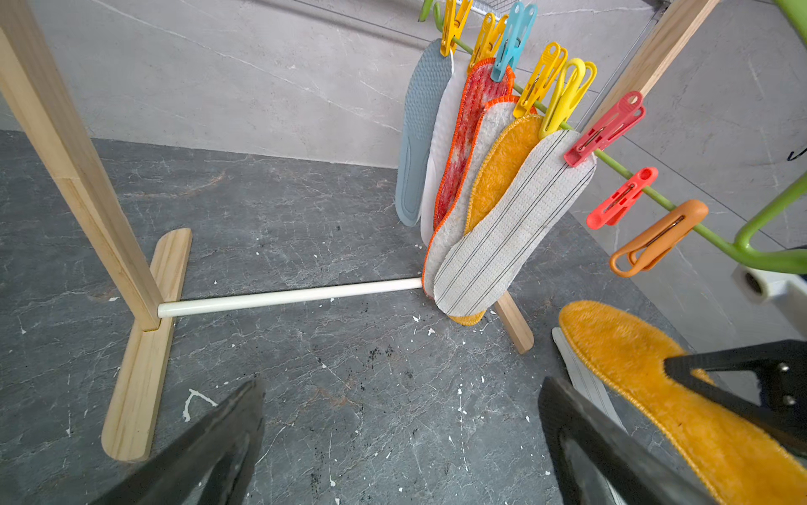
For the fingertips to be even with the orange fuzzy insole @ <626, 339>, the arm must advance 13.3 cm.
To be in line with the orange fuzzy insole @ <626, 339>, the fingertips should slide 20.8 cm right.
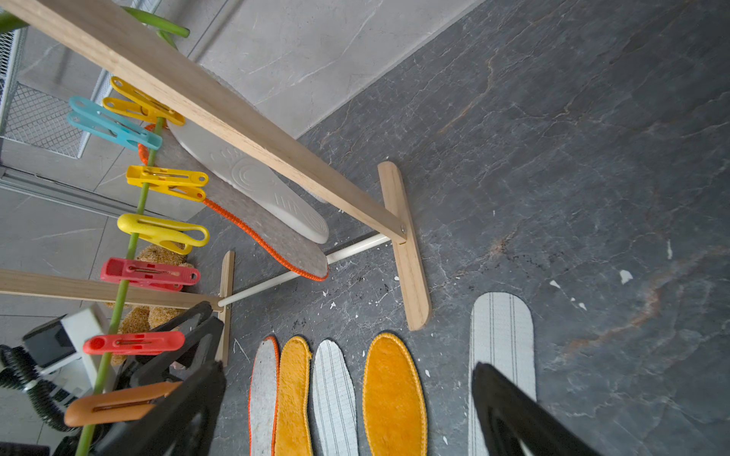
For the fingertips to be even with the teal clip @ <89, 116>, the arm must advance 13.9 cm.
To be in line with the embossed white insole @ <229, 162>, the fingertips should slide 13.5 cm left.
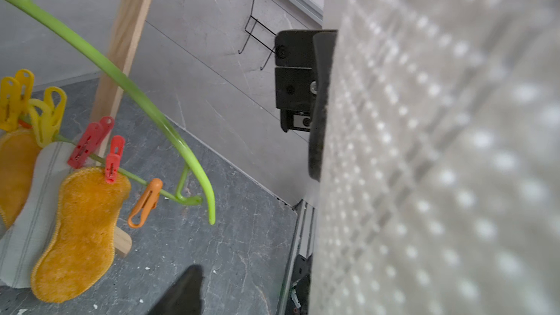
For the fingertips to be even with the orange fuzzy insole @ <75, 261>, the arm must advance 15.0 cm.
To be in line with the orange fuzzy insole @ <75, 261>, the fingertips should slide 25.3 cm left.
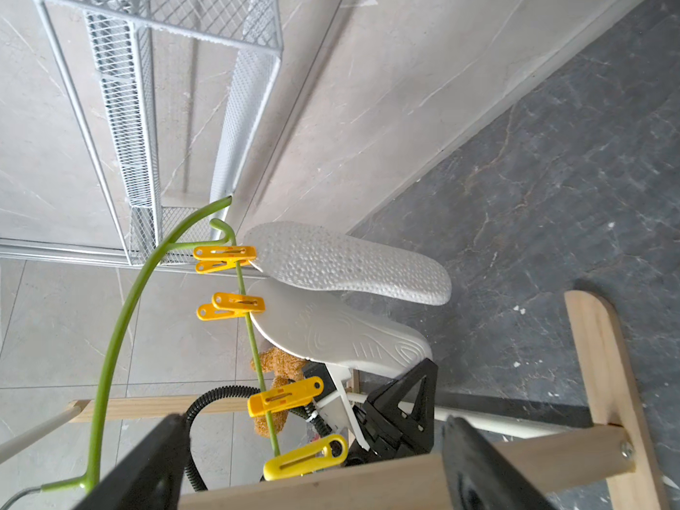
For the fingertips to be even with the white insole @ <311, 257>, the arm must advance 19.0 cm.
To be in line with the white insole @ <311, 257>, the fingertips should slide 0.9 cm left.
